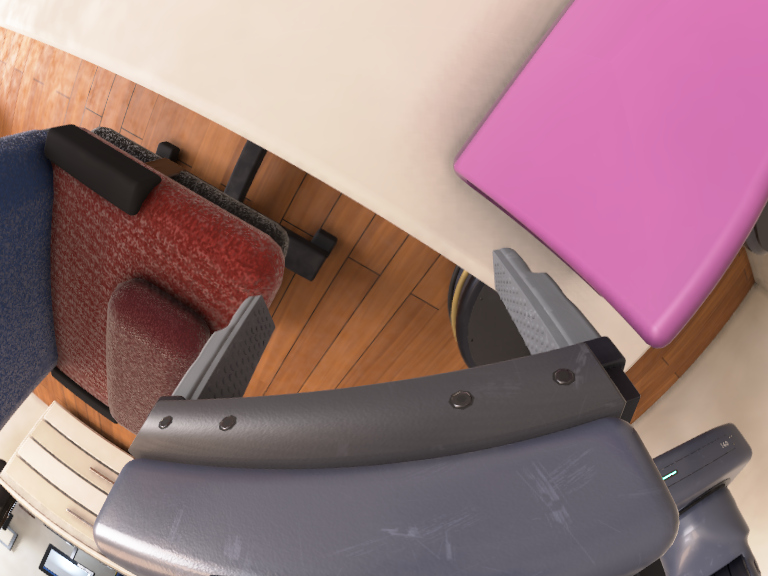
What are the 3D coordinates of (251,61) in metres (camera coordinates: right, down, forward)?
(-0.078, -0.133, 0.155)

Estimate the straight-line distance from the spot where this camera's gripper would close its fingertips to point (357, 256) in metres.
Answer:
0.91

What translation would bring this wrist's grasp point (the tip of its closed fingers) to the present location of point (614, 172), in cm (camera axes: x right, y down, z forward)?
(5.3, -2.6, -9.9)

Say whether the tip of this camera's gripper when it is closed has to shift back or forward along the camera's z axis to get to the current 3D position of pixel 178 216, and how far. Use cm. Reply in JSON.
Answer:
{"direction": "forward", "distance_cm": 20.9}

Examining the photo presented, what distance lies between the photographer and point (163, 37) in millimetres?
140

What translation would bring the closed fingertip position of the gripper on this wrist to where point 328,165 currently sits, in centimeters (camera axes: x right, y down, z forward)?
(-2.9, -7.4, 3.0)

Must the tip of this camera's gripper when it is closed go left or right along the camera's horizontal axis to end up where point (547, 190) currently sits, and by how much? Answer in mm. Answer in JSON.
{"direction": "right", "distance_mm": 46}

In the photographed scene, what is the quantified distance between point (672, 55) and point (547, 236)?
0.06 metres

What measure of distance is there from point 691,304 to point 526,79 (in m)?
0.12

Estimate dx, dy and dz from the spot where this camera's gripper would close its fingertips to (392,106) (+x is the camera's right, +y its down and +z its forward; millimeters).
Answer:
(8, -104, 13)

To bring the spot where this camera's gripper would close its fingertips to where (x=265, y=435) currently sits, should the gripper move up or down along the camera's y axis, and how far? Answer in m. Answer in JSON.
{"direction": "down", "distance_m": 0.028}

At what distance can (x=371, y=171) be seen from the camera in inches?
7.39

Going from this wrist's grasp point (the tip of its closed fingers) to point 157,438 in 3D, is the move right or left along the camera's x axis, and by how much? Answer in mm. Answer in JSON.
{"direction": "left", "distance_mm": 51}

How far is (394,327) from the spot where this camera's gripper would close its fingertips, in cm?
103.3

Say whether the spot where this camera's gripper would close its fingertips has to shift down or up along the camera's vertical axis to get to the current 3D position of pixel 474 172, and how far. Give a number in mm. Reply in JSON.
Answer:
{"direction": "up", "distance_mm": 46}

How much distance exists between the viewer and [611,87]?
65mm

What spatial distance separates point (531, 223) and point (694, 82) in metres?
0.06

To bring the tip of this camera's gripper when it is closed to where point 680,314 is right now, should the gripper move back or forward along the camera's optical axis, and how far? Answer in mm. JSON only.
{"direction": "back", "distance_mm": 120}

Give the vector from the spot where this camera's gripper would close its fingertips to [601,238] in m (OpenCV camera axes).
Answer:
(0.046, -0.011, -0.101)

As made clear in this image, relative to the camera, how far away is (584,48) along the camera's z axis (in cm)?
8.2
